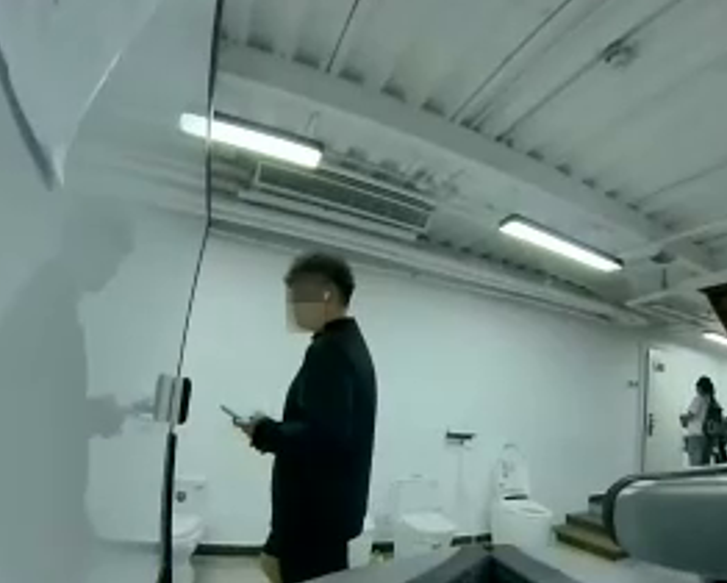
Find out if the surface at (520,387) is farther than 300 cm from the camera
Yes

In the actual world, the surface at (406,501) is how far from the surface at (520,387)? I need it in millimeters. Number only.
1670

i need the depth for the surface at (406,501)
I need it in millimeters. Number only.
3156

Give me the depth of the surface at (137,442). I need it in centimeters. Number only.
64.9

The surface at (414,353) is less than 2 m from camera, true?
No

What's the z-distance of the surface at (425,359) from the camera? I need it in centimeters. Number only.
374.3

